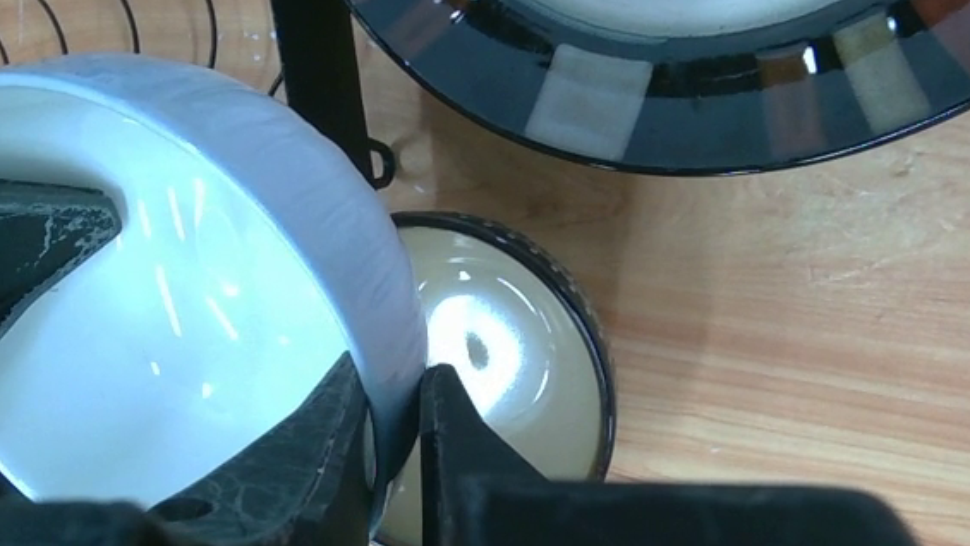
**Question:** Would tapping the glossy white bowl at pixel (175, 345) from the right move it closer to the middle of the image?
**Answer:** no

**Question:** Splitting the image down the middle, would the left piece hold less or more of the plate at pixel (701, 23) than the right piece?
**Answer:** less

